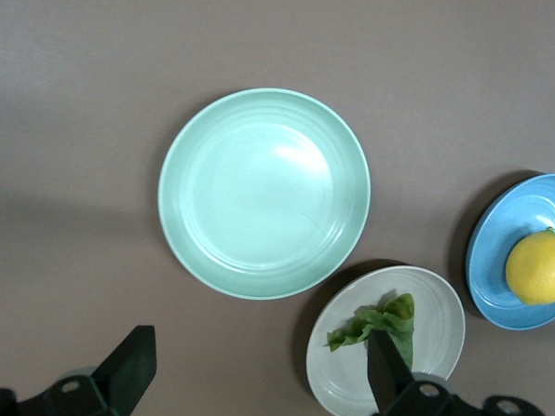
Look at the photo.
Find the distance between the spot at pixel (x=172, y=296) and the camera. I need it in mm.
I'd say 360 mm.

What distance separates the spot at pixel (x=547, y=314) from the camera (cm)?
It's about 44.6 cm away.

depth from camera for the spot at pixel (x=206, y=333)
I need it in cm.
37.6 cm, roughly.

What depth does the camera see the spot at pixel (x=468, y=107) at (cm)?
It's 38.7 cm away.

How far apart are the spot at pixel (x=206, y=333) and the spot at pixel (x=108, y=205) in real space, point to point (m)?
Estimated: 0.162 m.

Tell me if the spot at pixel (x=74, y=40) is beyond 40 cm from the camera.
no

